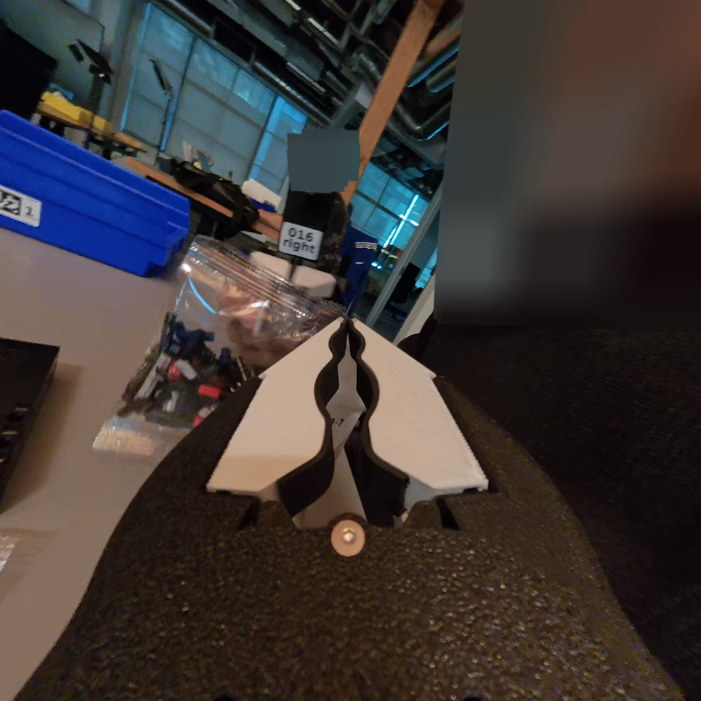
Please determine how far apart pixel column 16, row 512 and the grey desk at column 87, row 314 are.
0.204 m.
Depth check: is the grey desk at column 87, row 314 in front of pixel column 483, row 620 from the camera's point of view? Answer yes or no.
No.
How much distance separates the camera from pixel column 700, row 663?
0.121 m.
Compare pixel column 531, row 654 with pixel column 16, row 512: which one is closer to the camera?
Pixel column 531, row 654.
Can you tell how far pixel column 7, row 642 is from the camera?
0.099 m.
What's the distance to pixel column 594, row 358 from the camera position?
0.194 m.
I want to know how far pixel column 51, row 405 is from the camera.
0.179 m.
